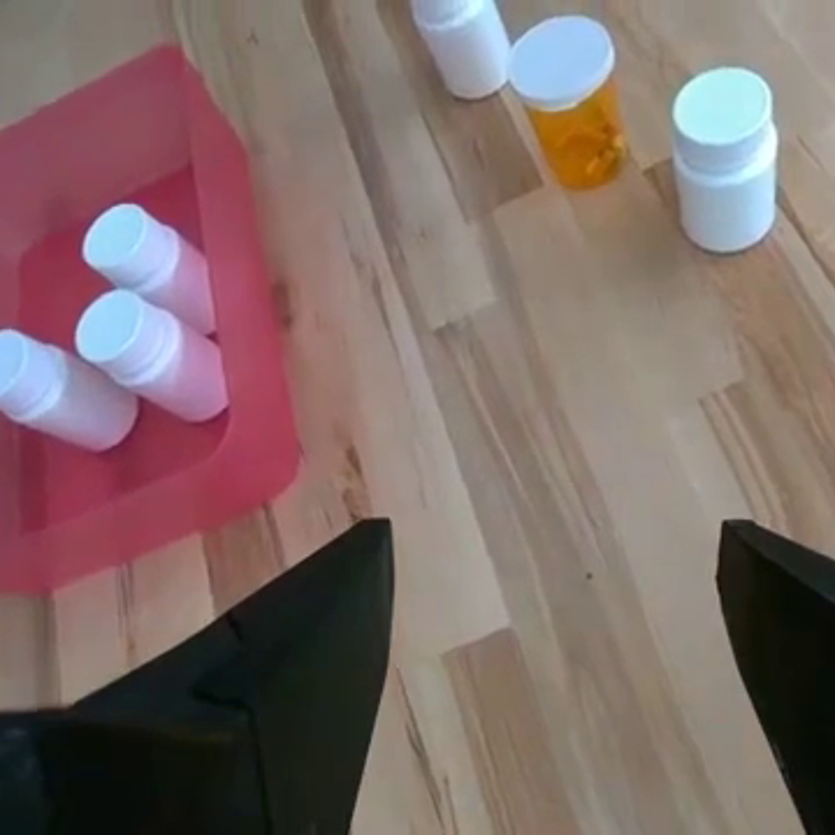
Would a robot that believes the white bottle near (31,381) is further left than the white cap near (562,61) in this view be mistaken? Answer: No.
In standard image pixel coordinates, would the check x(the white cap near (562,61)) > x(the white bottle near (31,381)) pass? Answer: Yes.
